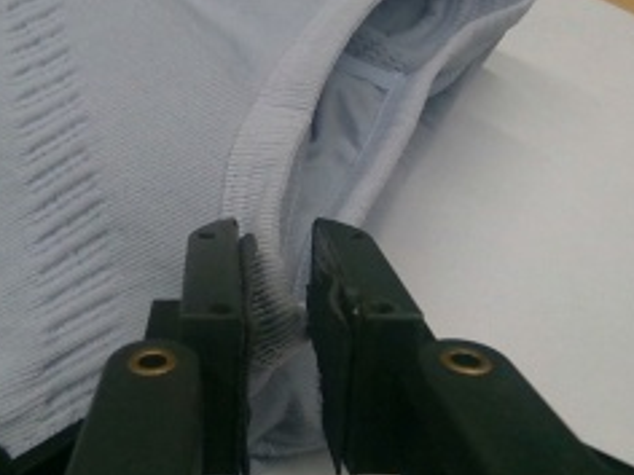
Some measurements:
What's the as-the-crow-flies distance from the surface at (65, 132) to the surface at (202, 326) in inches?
2.8 in.
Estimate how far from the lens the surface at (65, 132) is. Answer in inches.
4.7 in.
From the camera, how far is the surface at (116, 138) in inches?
4.8 in.
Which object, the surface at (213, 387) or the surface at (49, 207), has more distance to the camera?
The surface at (49, 207).
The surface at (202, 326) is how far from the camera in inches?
2.8 in.
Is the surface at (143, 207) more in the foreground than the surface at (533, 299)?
Yep.
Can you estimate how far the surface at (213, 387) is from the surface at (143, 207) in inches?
2.3 in.
